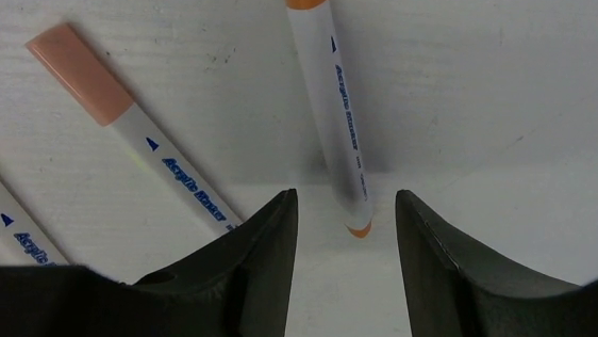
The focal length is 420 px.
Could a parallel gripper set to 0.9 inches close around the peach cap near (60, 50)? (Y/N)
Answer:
Y
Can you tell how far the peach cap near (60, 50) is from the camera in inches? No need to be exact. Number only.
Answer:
5
